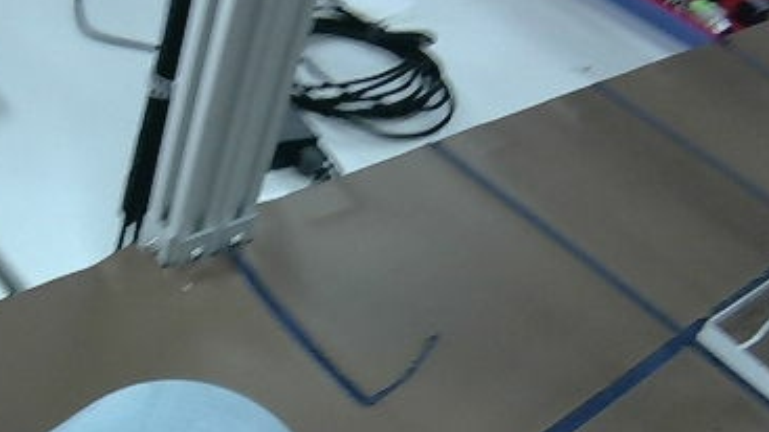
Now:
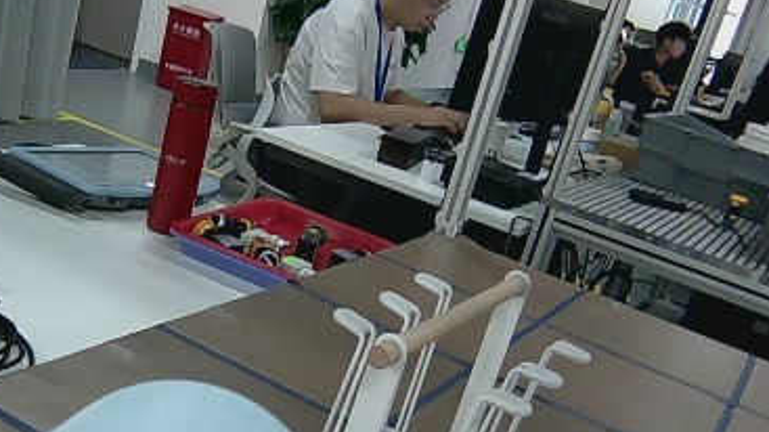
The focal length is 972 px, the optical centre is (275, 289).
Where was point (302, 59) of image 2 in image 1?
out of view
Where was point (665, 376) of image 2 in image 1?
out of view
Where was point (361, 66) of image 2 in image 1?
out of view
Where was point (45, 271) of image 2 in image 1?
out of view
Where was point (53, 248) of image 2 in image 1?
out of view
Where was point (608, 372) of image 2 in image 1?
out of view
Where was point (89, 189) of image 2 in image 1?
out of view
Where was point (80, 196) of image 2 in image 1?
out of view
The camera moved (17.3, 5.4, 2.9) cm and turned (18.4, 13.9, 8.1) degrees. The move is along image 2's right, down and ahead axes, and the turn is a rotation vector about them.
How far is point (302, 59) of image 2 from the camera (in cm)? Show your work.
Same point in image 1: out of view, so can't triangulate
Depth by eye ≈ 281.8 cm
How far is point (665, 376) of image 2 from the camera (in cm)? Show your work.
Same point in image 1: out of view, so can't triangulate
Depth by eye ≈ 115.5 cm
